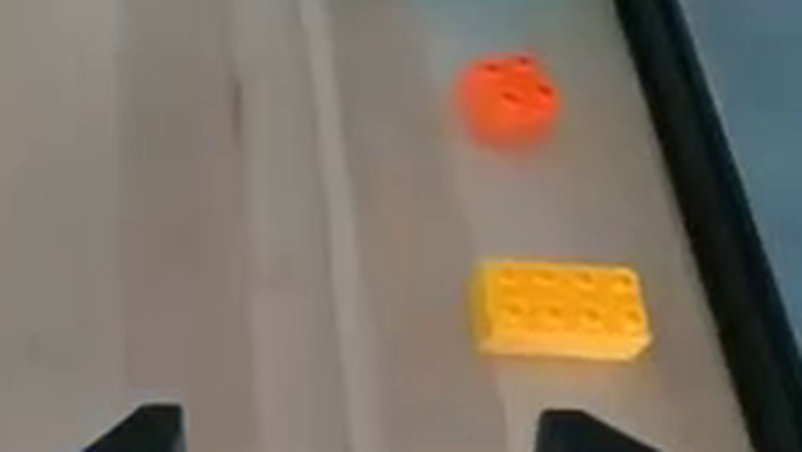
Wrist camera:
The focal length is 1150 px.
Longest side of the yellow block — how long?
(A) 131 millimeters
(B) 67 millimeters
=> B
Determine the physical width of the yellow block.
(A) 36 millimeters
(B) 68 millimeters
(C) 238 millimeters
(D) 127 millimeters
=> A
